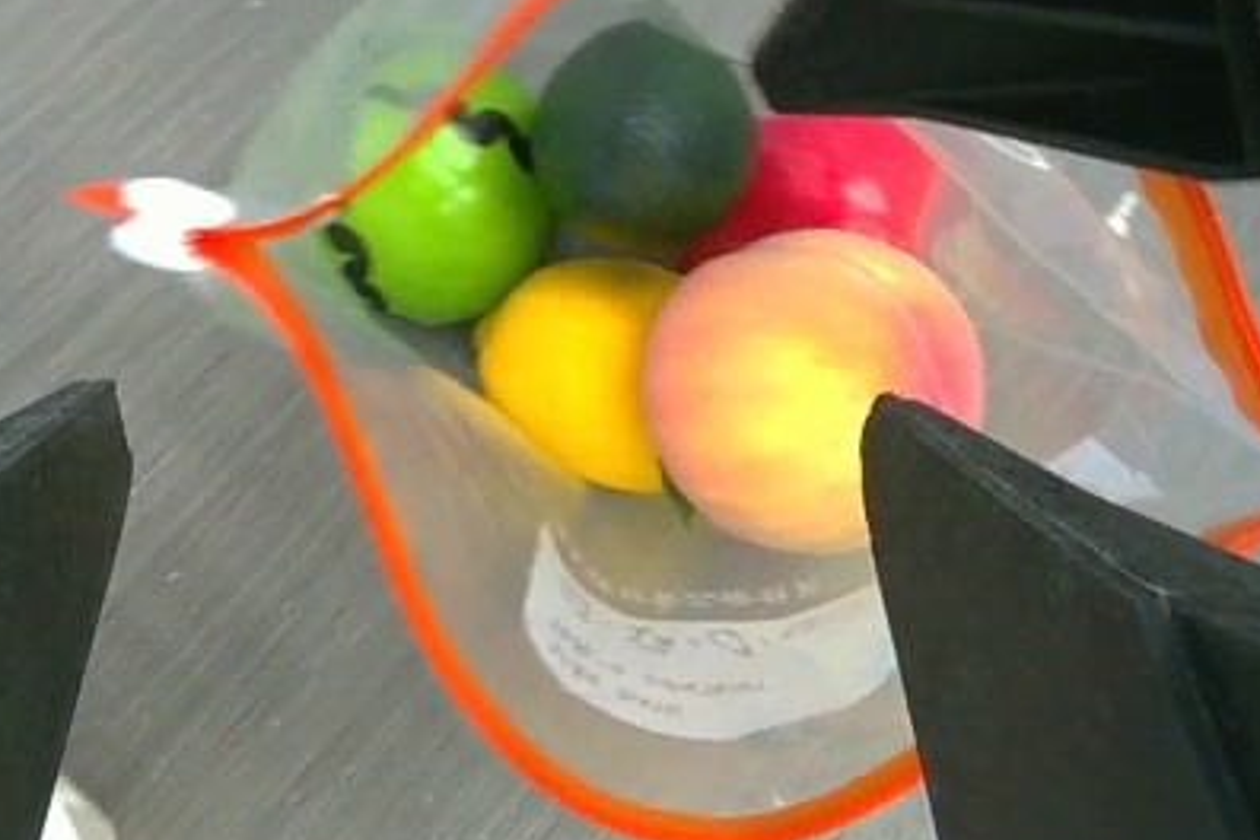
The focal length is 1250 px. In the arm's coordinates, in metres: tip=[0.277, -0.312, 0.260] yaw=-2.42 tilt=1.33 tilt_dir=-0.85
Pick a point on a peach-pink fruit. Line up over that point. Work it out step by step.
Peach-pink fruit: at (803, 389)
Spot straight below the gripper: (463, 688)
Offset right in the picture ≈ 0.071 m
Offset up in the picture ≈ 0.046 m
Picture right, in the arm's axes = (cos(yaw), sin(yaw)) = (cos(-2.42), sin(-2.42)) = (-0.751, -0.661)
Picture up, in the arm's axes = (-sin(yaw), cos(yaw)) = (0.661, -0.751)
Move = offset right × picture right + offset up × picture up = 0.071 × (-0.751, -0.661) + 0.046 × (0.661, -0.751) = (-0.023, -0.081) m
Goal = tip + move = (0.277, -0.312) + (-0.023, -0.081) = (0.254, -0.393) m
Distance to move = √((-0.023)² + (-0.081)²) = 0.084 m
Already lined up (within 0.02 m)? 0.084 ≥ 0.02, so no
